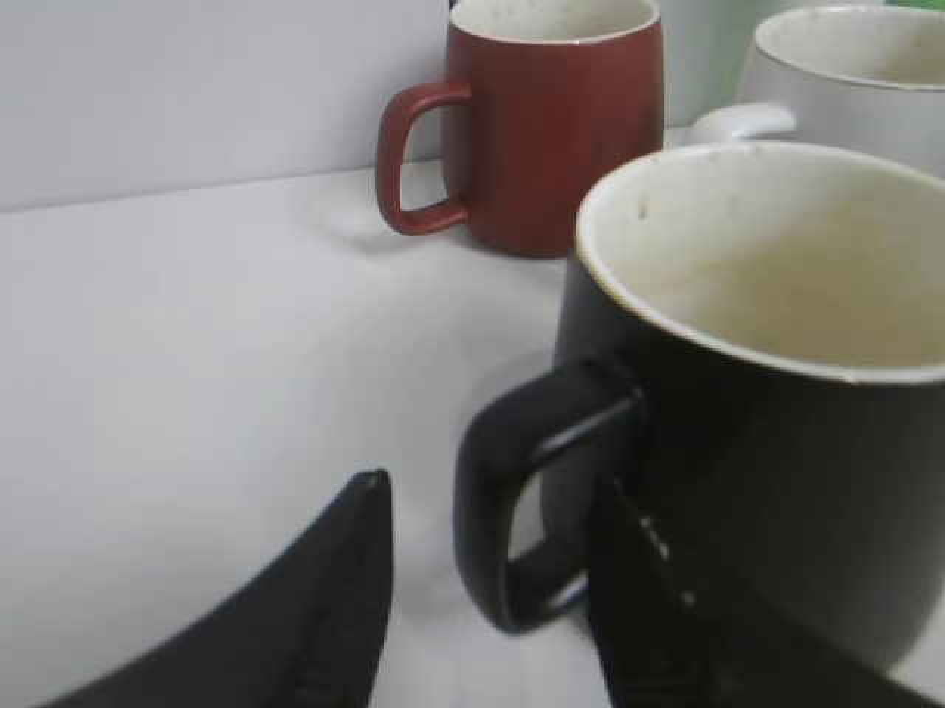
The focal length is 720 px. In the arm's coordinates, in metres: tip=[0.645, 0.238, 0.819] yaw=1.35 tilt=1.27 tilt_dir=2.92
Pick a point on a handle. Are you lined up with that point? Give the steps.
Handle: pixel (510, 494)
Where the gripper would land if lowered straight down: (486, 520)
Offset right in the picture: about 0.004 m
Offset up in the picture: about 0.002 m
Picture right, in the arm's axes = (cos(yaw), sin(yaw)) = (cos(1.35), sin(1.35)) = (0.219, 0.976)
Picture up, in the arm's axes = (-sin(yaw), cos(yaw)) = (-0.976, 0.219)
Move = offset right * picture right + offset up * picture up = 0.004 * (0.219, 0.976) + 0.002 * (-0.976, 0.219) = (-0.001, 0.004) m
New position = tip + move = (0.645, 0.238) + (-0.001, 0.004) = (0.644, 0.242) m
Distance to move = sqrt((-0.001)^2 + 0.004^2) = 0.004 m
Lined up (within 0.02 m)? 0.004 < 0.02, so yes
